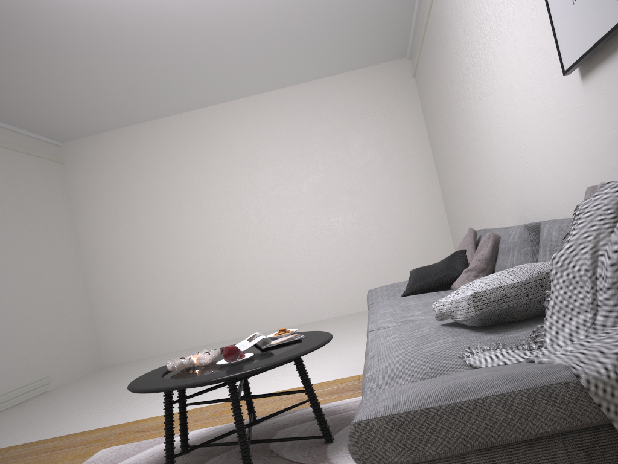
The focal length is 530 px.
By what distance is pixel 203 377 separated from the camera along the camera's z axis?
6.93 feet

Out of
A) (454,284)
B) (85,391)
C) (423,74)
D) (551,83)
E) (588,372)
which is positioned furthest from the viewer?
(423,74)

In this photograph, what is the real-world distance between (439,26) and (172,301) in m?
4.94

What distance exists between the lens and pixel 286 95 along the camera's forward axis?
736 cm

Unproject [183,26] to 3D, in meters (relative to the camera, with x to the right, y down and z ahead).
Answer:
(-1.38, -1.93, 5.03)

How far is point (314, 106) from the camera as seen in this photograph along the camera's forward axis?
24.0 feet

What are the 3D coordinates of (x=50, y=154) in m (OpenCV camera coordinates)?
(-3.83, -1.06, 7.32)

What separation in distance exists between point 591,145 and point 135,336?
663 cm

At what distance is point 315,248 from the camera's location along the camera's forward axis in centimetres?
727

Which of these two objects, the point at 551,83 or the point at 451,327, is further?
the point at 551,83

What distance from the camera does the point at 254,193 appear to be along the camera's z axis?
736 cm

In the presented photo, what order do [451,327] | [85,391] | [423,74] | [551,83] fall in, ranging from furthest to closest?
[423,74] > [85,391] > [551,83] > [451,327]

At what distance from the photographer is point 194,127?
745 cm

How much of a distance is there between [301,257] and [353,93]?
91.7 inches

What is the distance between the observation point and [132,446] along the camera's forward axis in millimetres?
2953

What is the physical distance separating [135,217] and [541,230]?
20.7ft

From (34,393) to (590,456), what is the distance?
20.9 feet

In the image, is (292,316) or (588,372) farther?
(292,316)

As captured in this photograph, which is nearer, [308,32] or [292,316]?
[308,32]

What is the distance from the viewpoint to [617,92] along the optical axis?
2.05 m

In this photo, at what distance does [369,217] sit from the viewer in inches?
284

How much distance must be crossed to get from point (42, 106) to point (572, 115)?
581cm

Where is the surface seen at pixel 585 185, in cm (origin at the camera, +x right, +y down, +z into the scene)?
(121, -22, 253)
